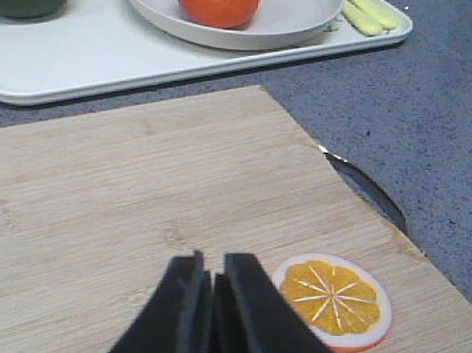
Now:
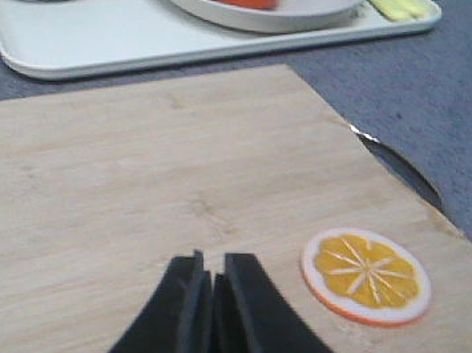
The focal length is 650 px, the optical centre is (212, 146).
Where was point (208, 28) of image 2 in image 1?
[183, 47]
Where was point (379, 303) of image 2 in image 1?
[341, 329]
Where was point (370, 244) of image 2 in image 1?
[335, 270]
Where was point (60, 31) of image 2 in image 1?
[36, 53]
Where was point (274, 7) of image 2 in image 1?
[249, 24]
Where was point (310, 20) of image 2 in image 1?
[282, 38]
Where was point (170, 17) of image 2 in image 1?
[146, 36]
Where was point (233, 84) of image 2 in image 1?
[206, 107]
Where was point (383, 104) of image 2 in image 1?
[353, 121]
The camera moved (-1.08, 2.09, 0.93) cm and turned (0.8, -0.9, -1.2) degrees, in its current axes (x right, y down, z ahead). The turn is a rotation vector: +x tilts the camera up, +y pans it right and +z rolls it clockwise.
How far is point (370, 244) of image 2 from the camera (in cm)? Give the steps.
Match in image 1: (335, 270)
Lens distortion: small
With the camera's turn undone = (335, 270) rotated by (-0.8, 0.9, 1.2) degrees = (343, 283)
Shift in y = 283 - 244 = 39 px
Pixels from centre = 283 - 146 = 137 px
Depth = (focal length * move down - pixels from centre * move ahead) / shift = (650 * 2.09 - 137 * 0.93) / 39 = (1358.5 - 127.41) / 39 = 1231.09 / 39 = 31.6 cm
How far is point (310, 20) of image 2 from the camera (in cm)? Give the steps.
Match in image 1: (282, 38)
Lens distortion: small
With the camera's turn undone = (282, 38) rotated by (-0.8, 0.9, 1.2) degrees = (294, 49)
Shift in y = 49 - 20 = 29 px
Pixels from centre = 49 - 146 = -97 px
Depth = (focal length * move down - pixels from centre * move ahead) / shift = (650 * 2.09 - (-97) * 0.93) / 29 = (1358.5 - (-90.21)) / 29 = 1448.71 / 29 = 50.0 cm
